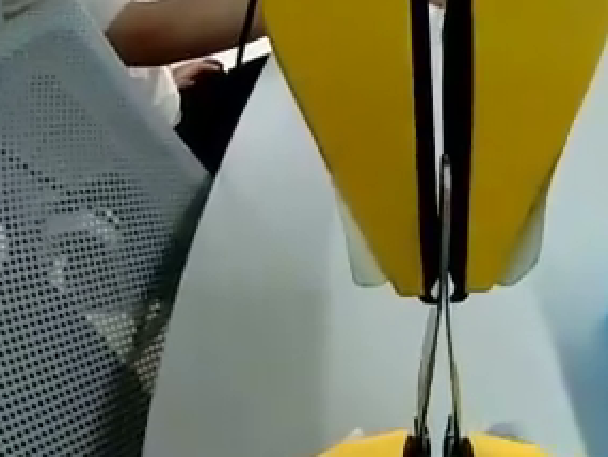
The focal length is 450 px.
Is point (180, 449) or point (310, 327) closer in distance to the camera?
point (180, 449)

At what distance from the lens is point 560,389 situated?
0.456 feet

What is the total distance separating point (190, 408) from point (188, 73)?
2.800ft

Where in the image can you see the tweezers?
(436,374)

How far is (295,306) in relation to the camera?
0.199m

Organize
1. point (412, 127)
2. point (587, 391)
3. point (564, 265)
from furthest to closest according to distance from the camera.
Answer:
point (564, 265), point (587, 391), point (412, 127)

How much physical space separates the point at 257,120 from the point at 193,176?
7.8 cm

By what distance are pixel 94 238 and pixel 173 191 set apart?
67 mm

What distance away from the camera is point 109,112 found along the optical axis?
239 mm

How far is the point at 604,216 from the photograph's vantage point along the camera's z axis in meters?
0.195

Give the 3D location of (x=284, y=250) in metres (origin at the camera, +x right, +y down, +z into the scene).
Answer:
(-0.010, 0.011, 0.226)

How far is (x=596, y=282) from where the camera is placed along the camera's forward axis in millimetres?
168

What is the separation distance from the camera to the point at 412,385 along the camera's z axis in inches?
6.20

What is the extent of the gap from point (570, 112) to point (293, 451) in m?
0.145

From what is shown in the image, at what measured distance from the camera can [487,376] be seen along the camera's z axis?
0.152 meters

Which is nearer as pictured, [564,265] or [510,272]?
[510,272]

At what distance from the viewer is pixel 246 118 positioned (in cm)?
34.3

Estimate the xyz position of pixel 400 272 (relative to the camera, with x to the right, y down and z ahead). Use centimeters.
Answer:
(1.3, 0.6, 6.0)
